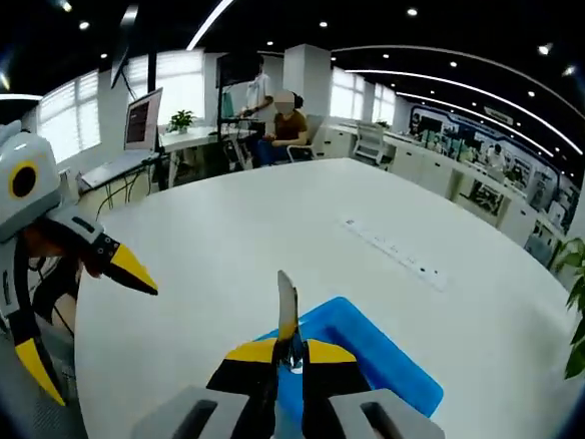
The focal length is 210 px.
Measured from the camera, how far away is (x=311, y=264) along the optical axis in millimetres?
348

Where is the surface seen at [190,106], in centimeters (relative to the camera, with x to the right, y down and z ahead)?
(-192.4, -220.6, 332.2)

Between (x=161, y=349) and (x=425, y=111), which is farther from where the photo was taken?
(x=425, y=111)

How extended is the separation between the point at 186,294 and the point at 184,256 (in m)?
0.09

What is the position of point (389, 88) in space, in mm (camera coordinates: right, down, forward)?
(2672, -3688, 4634)

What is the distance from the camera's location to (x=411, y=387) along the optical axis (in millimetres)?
139

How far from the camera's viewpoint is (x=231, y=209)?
49.8 centimetres

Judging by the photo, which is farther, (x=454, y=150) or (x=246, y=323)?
(x=454, y=150)

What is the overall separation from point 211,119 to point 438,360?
14.872ft

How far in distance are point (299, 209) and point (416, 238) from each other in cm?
29.3

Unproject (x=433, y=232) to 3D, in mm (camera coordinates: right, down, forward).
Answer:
(371, 26, 470)

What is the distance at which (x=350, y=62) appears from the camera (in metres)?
3.70

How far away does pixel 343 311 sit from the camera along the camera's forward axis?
0.22 metres

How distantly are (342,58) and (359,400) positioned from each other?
5.17 metres

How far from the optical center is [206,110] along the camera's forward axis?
140.23 inches

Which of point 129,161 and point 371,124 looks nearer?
point 129,161

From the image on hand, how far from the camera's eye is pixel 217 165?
2485mm

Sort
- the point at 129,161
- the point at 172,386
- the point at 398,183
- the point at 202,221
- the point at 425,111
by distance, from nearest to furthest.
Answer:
the point at 172,386 → the point at 202,221 → the point at 129,161 → the point at 398,183 → the point at 425,111

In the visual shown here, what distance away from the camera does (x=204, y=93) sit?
11.048 ft

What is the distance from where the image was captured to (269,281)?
0.31 meters

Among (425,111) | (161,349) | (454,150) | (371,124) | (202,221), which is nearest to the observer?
(161,349)

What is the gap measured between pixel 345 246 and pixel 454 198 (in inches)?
109.18

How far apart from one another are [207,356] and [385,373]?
20.2 cm
